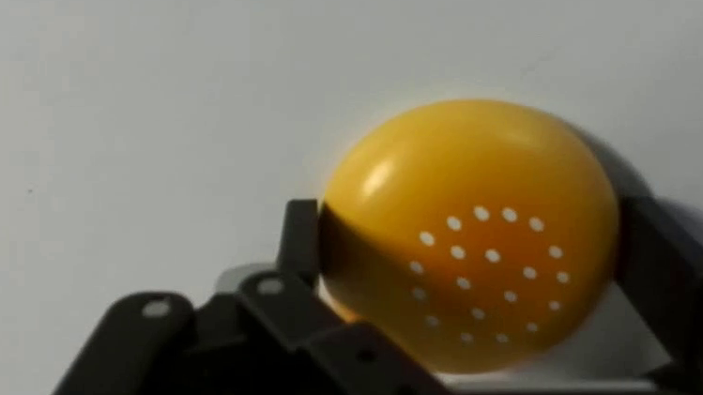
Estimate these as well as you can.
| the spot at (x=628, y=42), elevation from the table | 0cm |
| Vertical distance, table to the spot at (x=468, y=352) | 2cm |
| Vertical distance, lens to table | 15cm |
